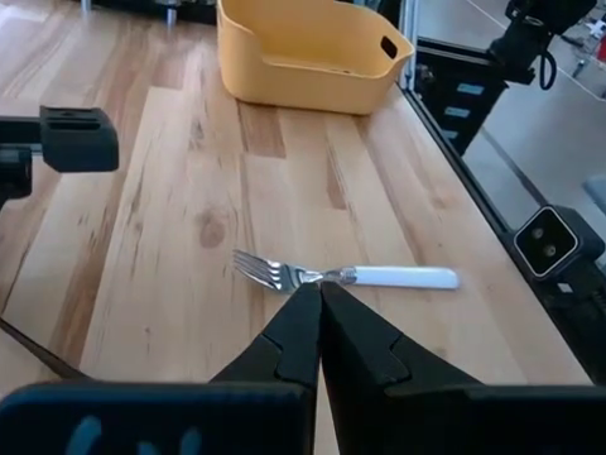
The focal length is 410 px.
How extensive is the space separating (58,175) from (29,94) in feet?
0.399

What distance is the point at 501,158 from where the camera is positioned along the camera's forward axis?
7.900 feet

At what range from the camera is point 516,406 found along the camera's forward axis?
36 millimetres

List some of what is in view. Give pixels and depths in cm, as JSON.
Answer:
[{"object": "white-handled fork", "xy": [383, 276], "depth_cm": 29.1}]

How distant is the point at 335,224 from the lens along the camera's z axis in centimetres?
32.8

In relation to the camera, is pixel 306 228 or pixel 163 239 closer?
pixel 163 239

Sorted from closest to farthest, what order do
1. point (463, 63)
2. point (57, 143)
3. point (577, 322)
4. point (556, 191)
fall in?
point (57, 143) → point (577, 322) → point (463, 63) → point (556, 191)

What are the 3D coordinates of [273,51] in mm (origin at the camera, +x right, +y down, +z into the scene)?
(-38, -222, 515)

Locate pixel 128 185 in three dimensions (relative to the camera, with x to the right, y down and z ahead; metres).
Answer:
(-0.131, -0.032, 0.301)

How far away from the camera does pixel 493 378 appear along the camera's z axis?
258mm

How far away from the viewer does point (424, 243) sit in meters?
0.339

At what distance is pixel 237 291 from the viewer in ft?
0.843

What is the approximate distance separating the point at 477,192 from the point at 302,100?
204 mm

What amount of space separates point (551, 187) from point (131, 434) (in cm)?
265.2

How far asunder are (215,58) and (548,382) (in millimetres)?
463

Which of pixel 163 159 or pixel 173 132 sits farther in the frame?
pixel 173 132

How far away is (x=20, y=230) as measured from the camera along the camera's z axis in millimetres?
248

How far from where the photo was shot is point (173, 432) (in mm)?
34
